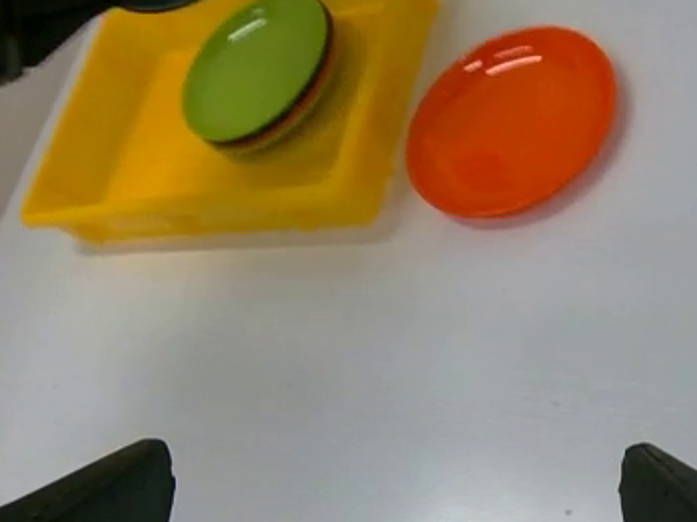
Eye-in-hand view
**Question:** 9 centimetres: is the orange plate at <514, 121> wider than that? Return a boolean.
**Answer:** true

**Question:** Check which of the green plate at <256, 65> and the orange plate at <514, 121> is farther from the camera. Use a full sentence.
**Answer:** When the green plate at <256, 65> and the orange plate at <514, 121> are compared by camera distance, the farther is the green plate.

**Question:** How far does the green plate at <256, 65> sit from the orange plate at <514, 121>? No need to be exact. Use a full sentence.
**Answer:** In the real scene, the orange plate at <514, 121> and the green plate at <256, 65> are separated by 25 centimetres, point to point.

